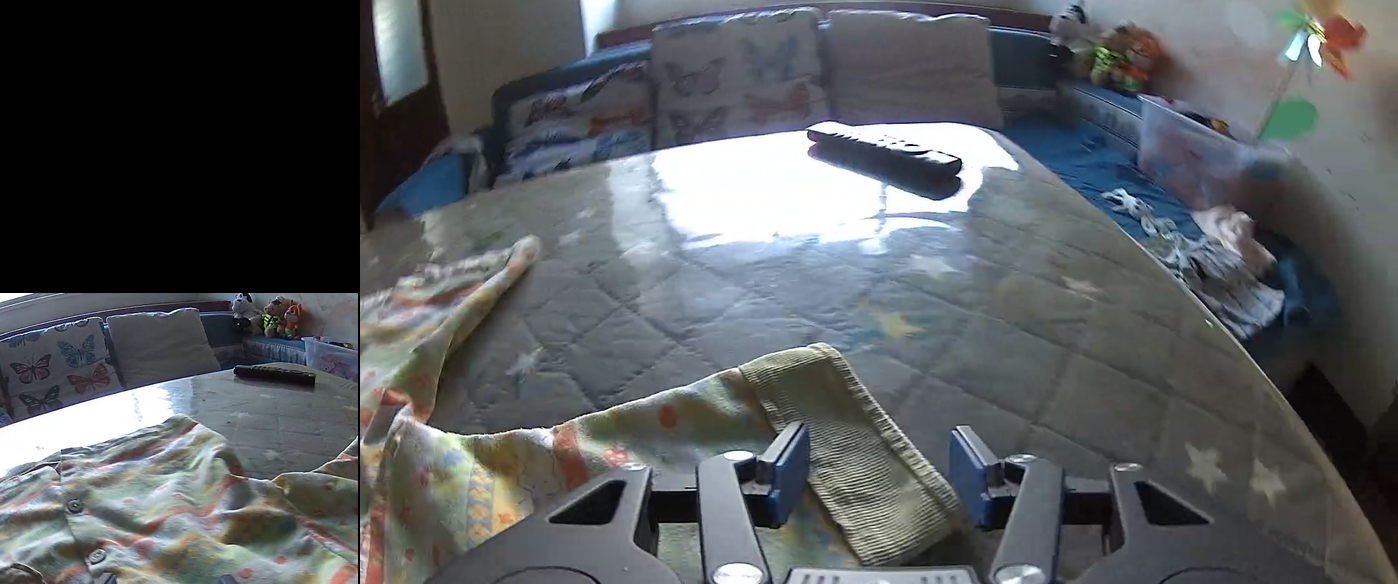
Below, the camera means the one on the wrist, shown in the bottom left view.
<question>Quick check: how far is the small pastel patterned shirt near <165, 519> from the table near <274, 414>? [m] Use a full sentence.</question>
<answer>The distance separating the small pastel patterned shirt near <165, 519> and the table near <274, 414> is roughly 0.26m.</answer>
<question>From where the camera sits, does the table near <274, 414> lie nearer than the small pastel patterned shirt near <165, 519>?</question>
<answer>no</answer>
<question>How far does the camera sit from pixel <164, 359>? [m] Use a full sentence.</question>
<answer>From where the picture was taken, pixel <164, 359> is about 1.84m away.</answer>
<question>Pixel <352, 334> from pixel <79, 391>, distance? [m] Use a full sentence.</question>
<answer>The estimated distance from pixel <79, 391> to pixel <352, 334> is 1.56m.</answer>
